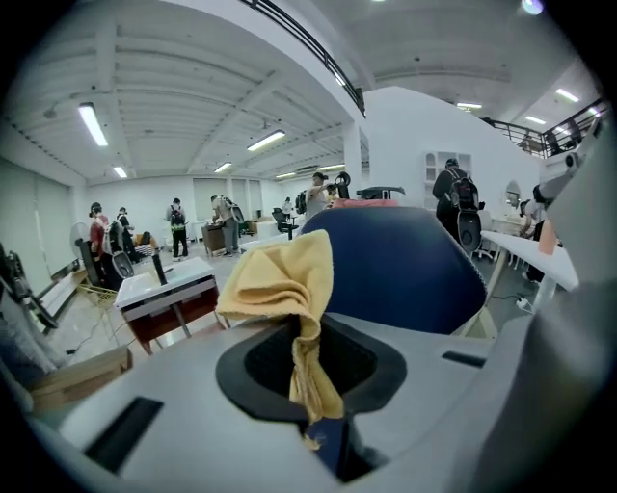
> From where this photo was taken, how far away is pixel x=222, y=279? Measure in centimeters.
227.7 cm
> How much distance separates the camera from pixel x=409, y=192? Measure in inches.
97.5 in
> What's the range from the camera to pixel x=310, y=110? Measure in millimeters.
2100 mm
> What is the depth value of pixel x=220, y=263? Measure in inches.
116.9 in
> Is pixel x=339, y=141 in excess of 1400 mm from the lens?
Yes
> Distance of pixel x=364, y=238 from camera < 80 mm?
No
